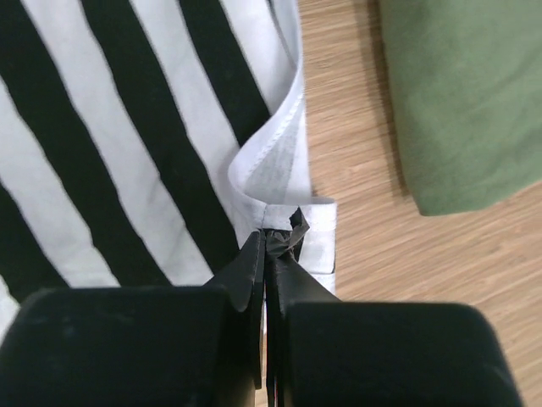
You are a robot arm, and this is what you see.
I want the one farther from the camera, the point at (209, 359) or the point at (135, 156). point at (135, 156)
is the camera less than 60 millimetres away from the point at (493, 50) no
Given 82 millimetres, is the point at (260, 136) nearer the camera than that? no
